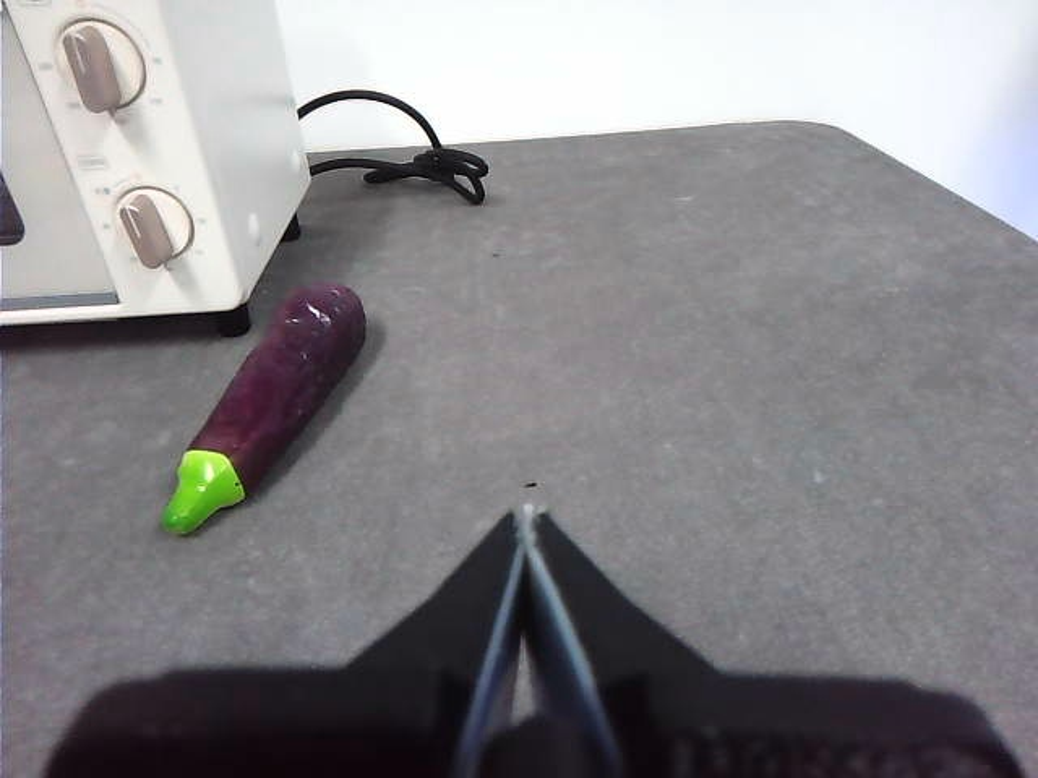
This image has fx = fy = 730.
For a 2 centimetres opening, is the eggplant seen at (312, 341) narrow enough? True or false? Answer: false
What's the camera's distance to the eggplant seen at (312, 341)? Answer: It's roughly 353 millimetres from the lens.
